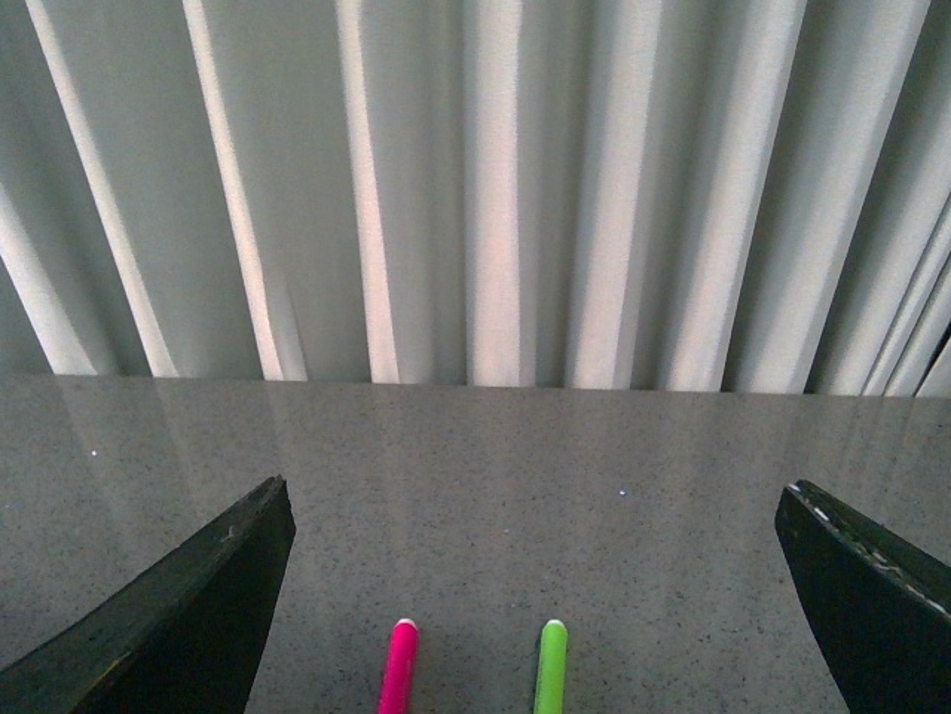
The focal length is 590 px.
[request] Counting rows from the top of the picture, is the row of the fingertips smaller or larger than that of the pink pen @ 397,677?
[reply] smaller
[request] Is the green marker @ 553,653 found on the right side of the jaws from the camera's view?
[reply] yep
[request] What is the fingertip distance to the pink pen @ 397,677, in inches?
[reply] approx. 11.9 in
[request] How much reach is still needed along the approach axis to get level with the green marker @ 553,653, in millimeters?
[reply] approx. 151 mm
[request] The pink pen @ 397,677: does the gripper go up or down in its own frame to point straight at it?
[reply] down
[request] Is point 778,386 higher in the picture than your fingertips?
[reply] yep
